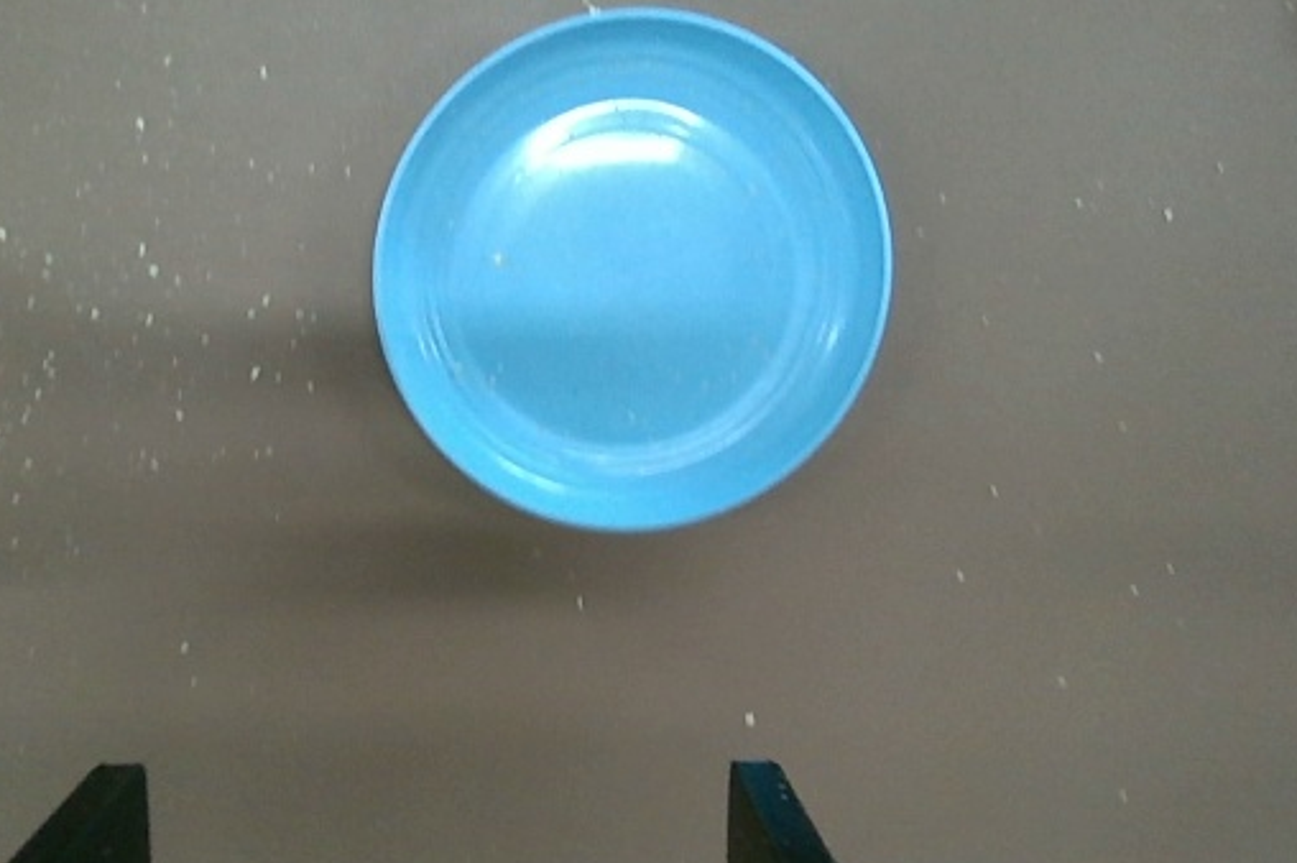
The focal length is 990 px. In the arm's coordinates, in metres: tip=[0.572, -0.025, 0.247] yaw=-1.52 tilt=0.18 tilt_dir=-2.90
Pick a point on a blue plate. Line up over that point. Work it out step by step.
Blue plate: at (634, 246)
Spot straight below the gripper: (458, 410)
Gap right in the image ≈ 0.071 m
Gap up in the image ≈ 0.063 m
Image right, in the arm's axes = (cos(yaw), sin(yaw)) = (cos(-1.52), sin(-1.52)) = (0.051, -0.999)
Image up, in the arm's axes = (-sin(yaw), cos(yaw)) = (0.999, 0.051)
Move = gap right × image right + gap up × image up = 0.071 × (0.051, -0.999) + 0.063 × (0.999, 0.051) = (0.067, -0.068) m
Goal = tip + move = (0.572, -0.025) + (0.067, -0.068) = (0.639, -0.093) m
Distance to move = √(0.067² + (-0.068)²) = 0.095 m
Already lined up (within 0.02 m)? 0.095 ≥ 0.02, so no
